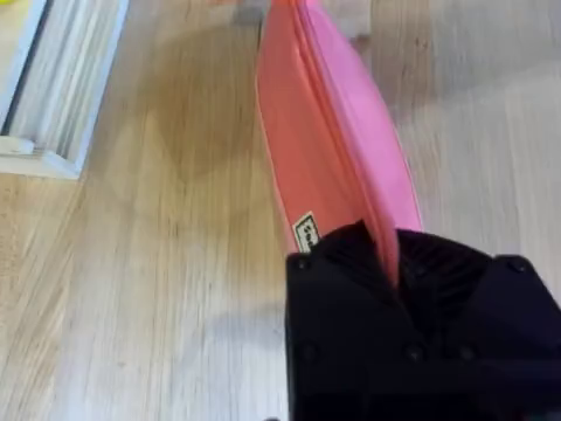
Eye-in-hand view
I'd like the distance from the camera to the spot at pixel (503,173).
1: 29.5 cm
2: 15.3 cm
1
I'd like the distance from the camera to the spot at pixel (92,80).
1: 168.5 cm
2: 365.7 cm
3: 35.8 cm
4: 77.6 cm
3
I'd like the distance from the camera to the spot at pixel (138,26).
1: 61.0 cm
2: 38.5 cm
2
I'd like the distance from the camera to the spot at pixel (1,288).
1: 33.1 cm
2: 146.5 cm
3: 69.6 cm
4: 15.7 cm
1
I'd like the distance from the camera to the spot at pixel (524,179).
1: 29.1 cm
2: 15.0 cm
1
